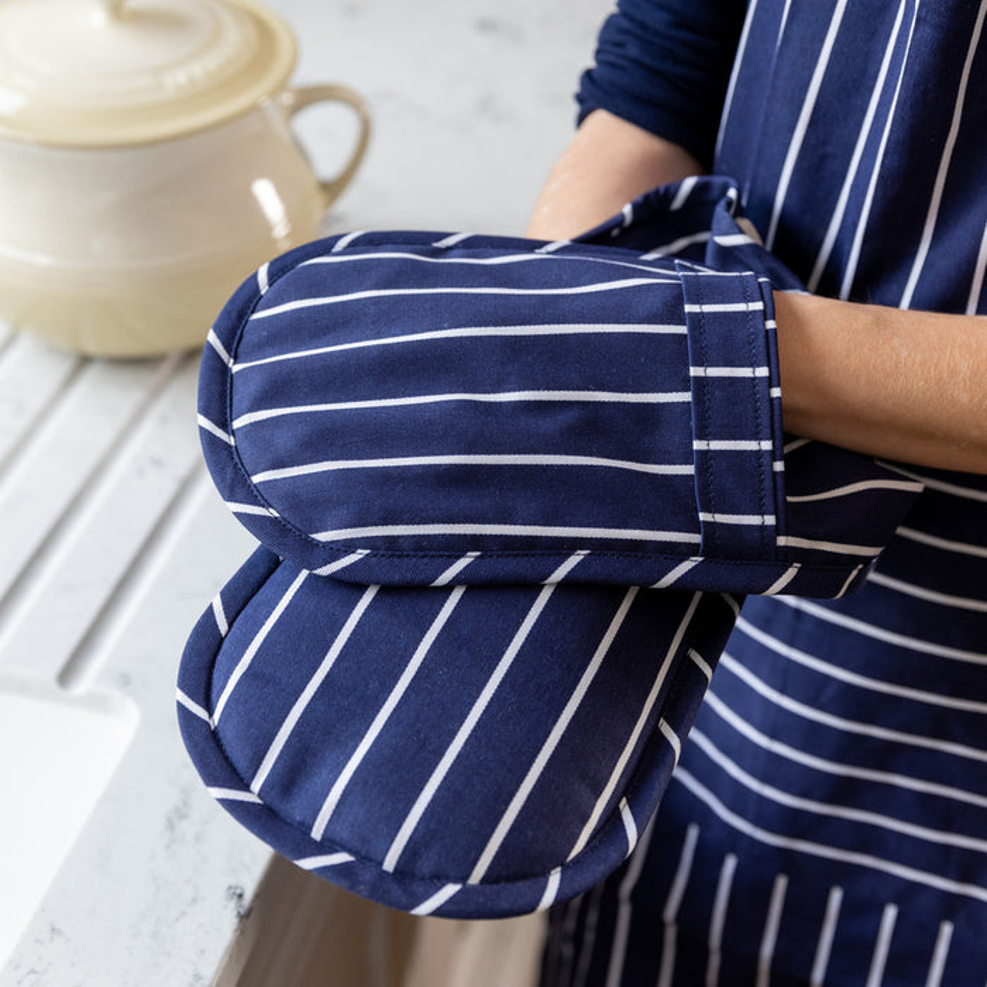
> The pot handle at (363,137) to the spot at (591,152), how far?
15.6 cm
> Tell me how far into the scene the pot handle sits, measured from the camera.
82.2 cm
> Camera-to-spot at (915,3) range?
56.2 cm
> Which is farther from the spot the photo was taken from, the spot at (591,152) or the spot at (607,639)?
The spot at (591,152)
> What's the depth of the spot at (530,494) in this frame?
52.3 cm
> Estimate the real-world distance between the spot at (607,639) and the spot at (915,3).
24.3 cm
